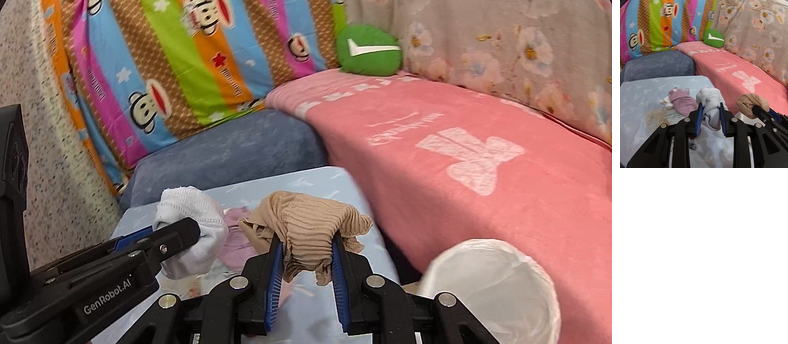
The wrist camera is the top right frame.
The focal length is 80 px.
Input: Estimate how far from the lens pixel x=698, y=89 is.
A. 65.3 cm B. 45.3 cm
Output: B. 45.3 cm
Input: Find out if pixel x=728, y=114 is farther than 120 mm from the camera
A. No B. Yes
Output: A. No
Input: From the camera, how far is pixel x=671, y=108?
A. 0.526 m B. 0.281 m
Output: B. 0.281 m
